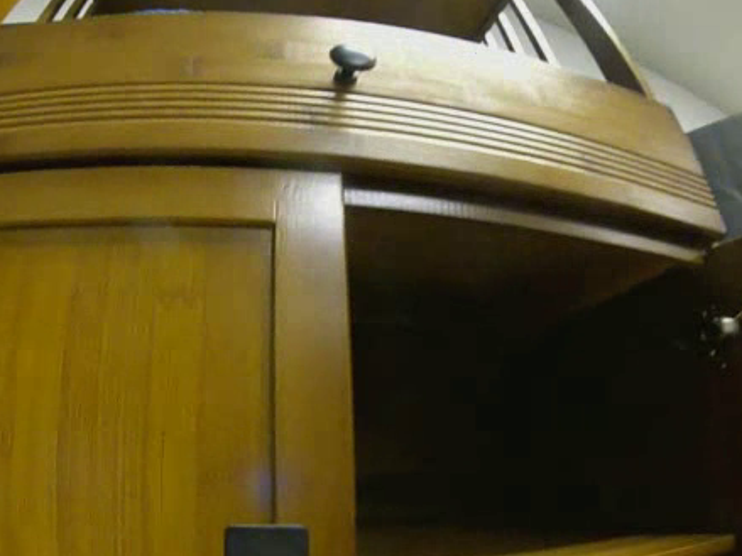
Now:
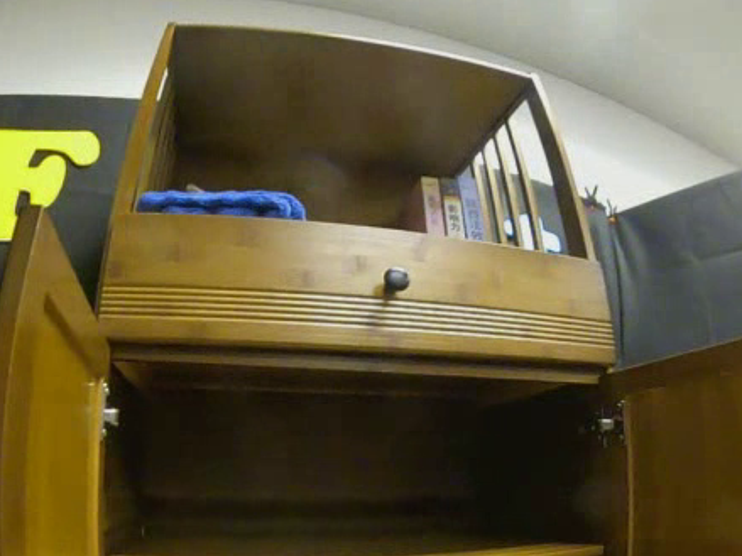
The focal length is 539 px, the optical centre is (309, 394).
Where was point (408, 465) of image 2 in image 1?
[402, 424]
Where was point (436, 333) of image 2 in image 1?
[431, 143]
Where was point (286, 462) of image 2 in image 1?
hidden
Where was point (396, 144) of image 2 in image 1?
hidden
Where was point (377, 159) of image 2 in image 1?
hidden
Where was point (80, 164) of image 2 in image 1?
hidden
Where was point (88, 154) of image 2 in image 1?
hidden
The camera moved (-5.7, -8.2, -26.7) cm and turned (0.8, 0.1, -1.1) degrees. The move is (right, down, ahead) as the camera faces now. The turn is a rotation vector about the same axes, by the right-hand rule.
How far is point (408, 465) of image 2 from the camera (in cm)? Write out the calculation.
Same point in image 1: (402, 424)
Lens distortion: too large to triangulate
Depth ≈ 84.2 cm
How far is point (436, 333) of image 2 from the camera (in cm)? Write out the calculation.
Same point in image 1: (431, 143)
Lens distortion: too large to triangulate
Depth ≈ 53.5 cm
